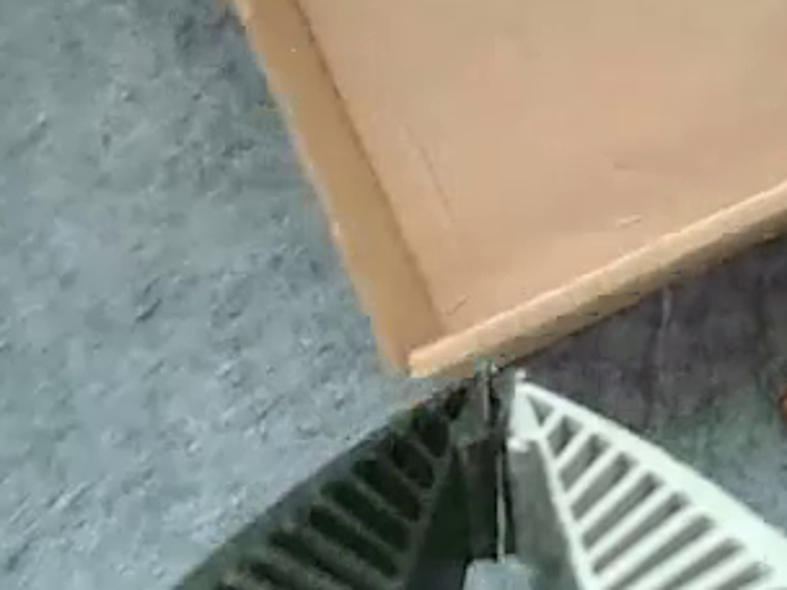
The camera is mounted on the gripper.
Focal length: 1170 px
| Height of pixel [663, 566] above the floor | 0.147 m |
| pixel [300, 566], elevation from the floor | 0.148 m |
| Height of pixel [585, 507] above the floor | 0.138 m |
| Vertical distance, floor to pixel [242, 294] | 0.000 m |
